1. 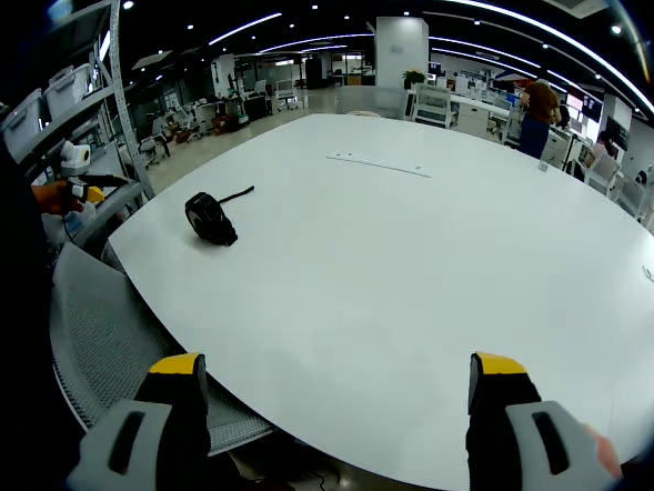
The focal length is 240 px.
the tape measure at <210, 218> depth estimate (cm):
36
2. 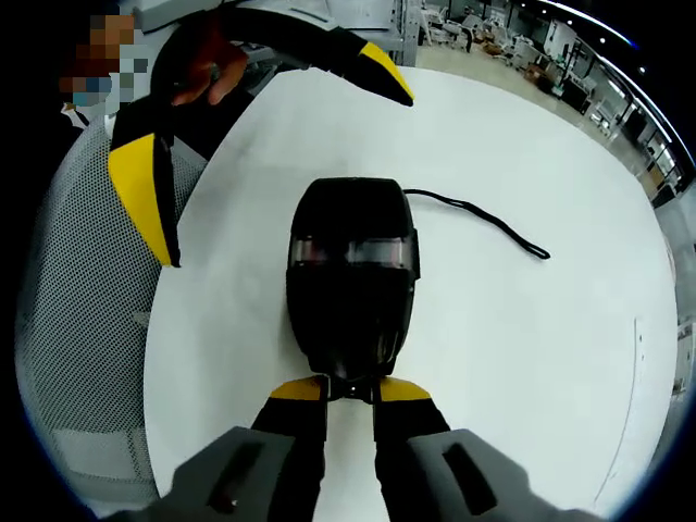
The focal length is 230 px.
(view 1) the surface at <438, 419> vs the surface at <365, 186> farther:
surface at <365, 186>
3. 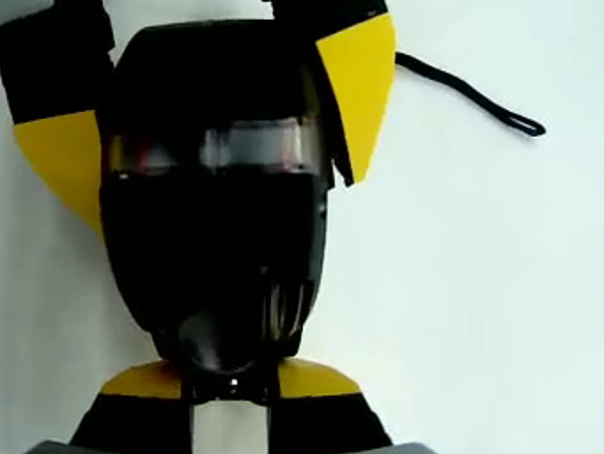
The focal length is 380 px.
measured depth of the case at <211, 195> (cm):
6
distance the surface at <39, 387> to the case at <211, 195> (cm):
12
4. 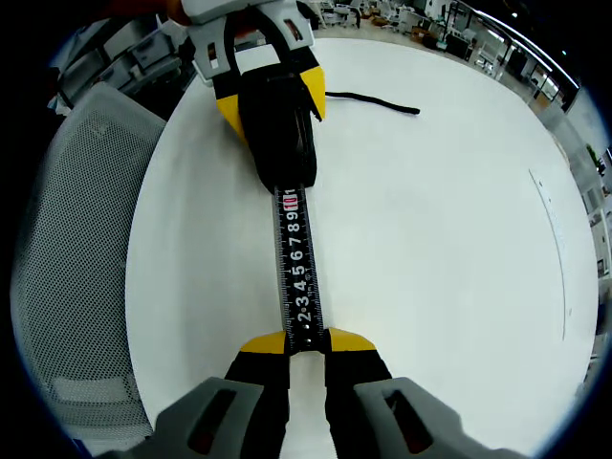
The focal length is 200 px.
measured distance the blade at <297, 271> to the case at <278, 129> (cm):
9
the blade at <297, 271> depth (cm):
12
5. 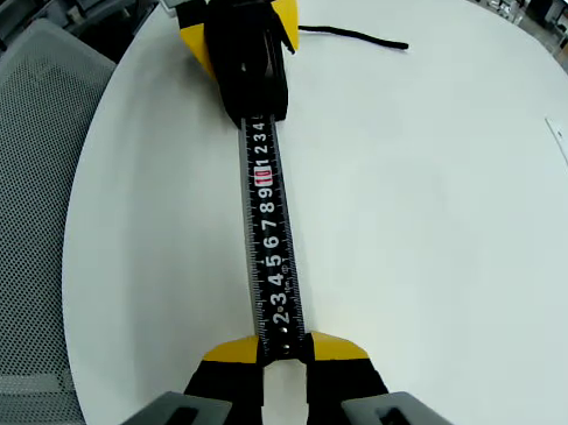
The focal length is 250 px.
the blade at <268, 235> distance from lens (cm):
13
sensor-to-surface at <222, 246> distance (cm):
14
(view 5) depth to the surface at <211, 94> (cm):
19
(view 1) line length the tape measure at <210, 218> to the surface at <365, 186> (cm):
33
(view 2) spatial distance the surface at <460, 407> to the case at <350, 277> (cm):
12
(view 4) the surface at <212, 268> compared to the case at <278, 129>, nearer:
case at <278, 129>
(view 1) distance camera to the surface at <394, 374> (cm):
22
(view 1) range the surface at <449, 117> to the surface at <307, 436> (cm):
306
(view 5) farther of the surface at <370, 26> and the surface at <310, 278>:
surface at <370, 26>
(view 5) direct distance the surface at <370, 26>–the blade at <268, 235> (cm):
28
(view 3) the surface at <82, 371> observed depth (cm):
12
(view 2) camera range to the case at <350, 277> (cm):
7
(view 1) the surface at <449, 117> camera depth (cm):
223
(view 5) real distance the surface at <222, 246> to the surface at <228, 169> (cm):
5
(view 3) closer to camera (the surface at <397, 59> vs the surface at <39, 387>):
surface at <39, 387>
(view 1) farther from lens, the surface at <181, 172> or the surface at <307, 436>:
surface at <181, 172>
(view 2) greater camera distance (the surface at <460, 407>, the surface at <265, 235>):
surface at <265, 235>
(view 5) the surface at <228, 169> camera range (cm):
16
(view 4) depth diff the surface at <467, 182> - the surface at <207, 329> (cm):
3
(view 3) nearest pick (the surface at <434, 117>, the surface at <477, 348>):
surface at <477, 348>
